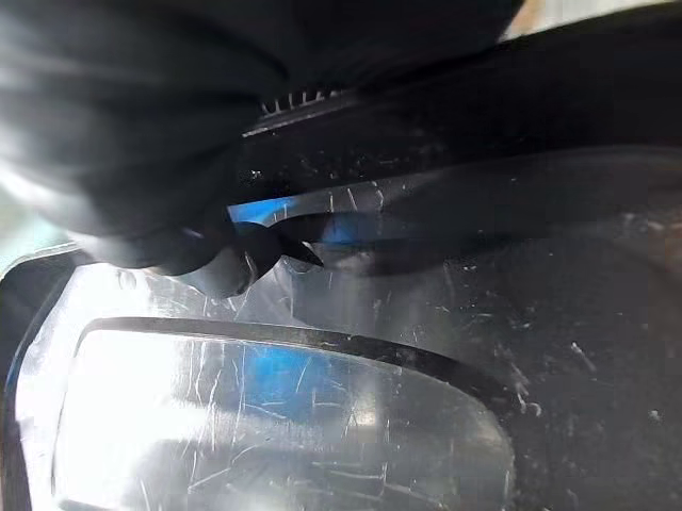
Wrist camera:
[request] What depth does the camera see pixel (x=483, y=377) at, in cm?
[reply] The depth is 10cm.
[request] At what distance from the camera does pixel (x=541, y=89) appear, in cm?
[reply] Pixel (x=541, y=89) sits about 10cm away.
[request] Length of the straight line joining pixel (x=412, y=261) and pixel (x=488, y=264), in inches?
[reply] 1in or so.
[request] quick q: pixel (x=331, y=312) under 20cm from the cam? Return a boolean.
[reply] True
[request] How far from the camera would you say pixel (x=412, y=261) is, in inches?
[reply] Pixel (x=412, y=261) sits about 4in away.
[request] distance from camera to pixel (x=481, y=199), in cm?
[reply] Roughly 11cm.
